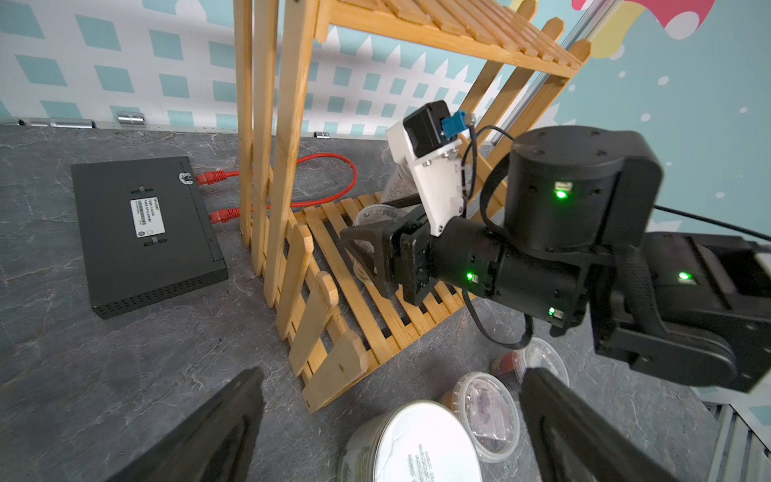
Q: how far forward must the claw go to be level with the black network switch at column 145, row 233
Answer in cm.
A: In the gripper's forward direction, the gap from the tips to the black network switch at column 145, row 233 measures 17.3 centimeters.
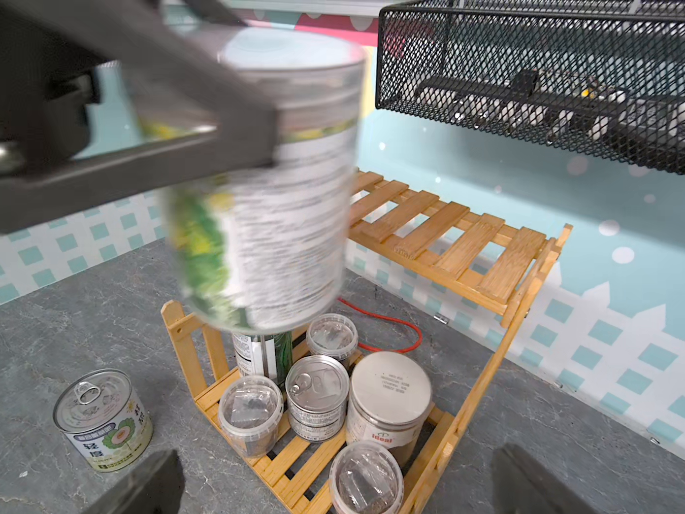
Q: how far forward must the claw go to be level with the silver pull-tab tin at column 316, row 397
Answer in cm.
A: In the gripper's forward direction, the gap from the tips to the silver pull-tab tin at column 316, row 397 measures 22.6 centimeters.
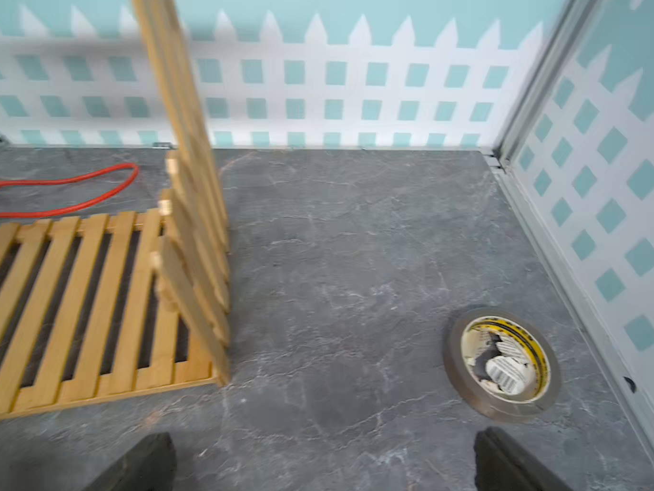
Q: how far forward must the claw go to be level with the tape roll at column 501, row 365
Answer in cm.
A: In the gripper's forward direction, the gap from the tips to the tape roll at column 501, row 365 measures 17.4 centimeters.
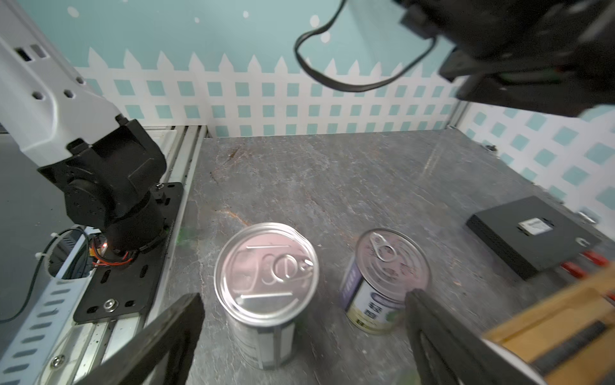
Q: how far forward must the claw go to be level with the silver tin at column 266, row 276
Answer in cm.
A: In the gripper's forward direction, the gap from the tips to the silver tin at column 266, row 276 measures 5.1 centimeters.
